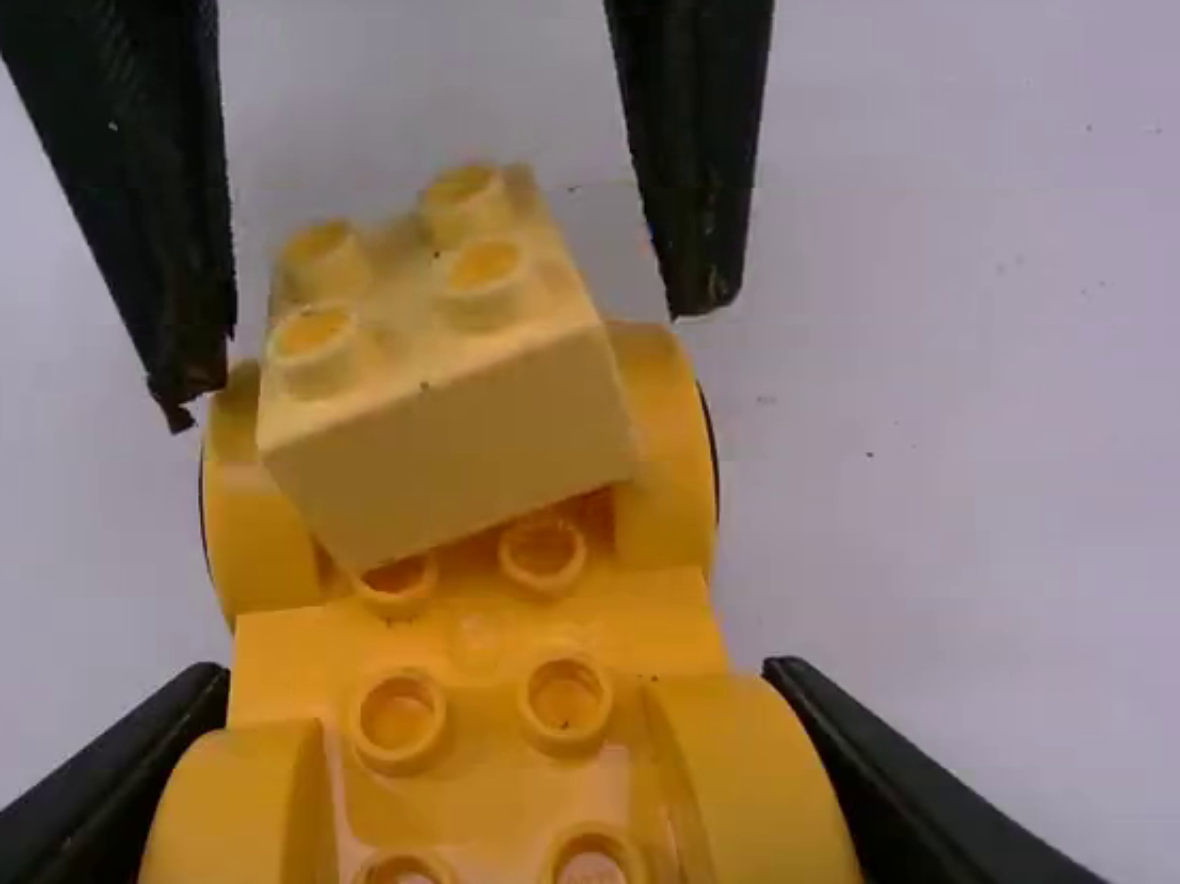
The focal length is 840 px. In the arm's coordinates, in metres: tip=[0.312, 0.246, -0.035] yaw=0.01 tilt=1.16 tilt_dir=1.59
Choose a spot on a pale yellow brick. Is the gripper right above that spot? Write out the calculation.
Pale yellow brick: at (455, 438)
Where the gripper would land: (505, 709)
Error right in the picture ≈ -0.004 m
Error up in the picture ≈ 0.013 m
Picture right, in the arm's axes = (cos(yaw), sin(yaw)) = (cos(0.01), sin(0.01)) = (1.000, 0.010)
Picture up, in the arm's axes = (-sin(yaw), cos(yaw)) = (-0.010, 1.000)
Move = error right × picture right + error up × picture up = -0.004 × (1.000, 0.010) + 0.013 × (-0.010, 1.000) = (-0.004, 0.013) m
New position = tip + move = (0.312, 0.246) + (-0.004, 0.013) = (0.308, 0.259) m
Distance to move = √((-0.004)² + 0.013²) = 0.014 m
Lined up (within 0.02 m)? 0.014 < 0.02, so yes
